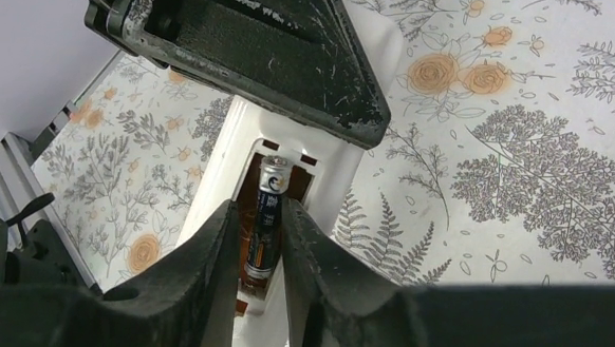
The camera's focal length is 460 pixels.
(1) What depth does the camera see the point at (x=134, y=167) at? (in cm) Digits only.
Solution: 47.8
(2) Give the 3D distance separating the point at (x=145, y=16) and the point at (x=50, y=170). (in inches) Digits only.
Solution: 20.1
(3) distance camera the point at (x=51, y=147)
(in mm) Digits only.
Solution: 561
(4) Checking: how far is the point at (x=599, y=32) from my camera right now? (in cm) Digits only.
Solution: 33.6
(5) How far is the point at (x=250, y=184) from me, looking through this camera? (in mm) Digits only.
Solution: 152
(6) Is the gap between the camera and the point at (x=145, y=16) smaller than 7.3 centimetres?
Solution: No
